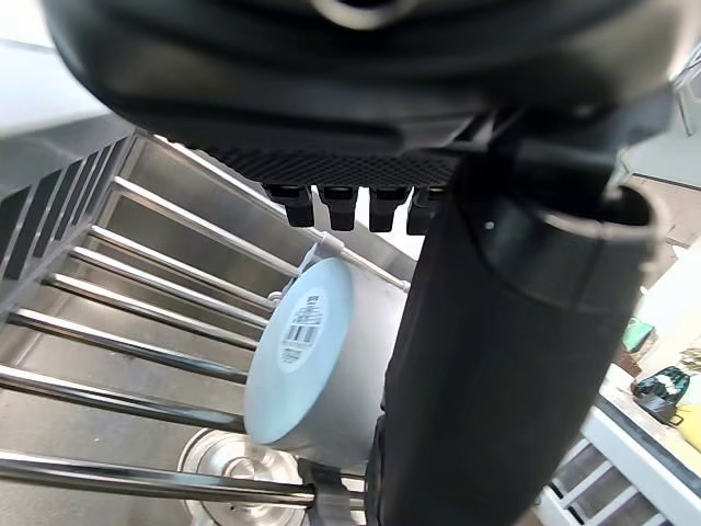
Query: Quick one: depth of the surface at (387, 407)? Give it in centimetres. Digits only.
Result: 7.0
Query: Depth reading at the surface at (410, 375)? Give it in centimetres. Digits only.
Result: 6.1
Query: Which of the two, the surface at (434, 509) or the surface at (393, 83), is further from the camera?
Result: surface at (434, 509)
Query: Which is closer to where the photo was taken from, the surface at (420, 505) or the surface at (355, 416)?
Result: surface at (420, 505)
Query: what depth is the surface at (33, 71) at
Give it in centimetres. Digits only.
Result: 11.6
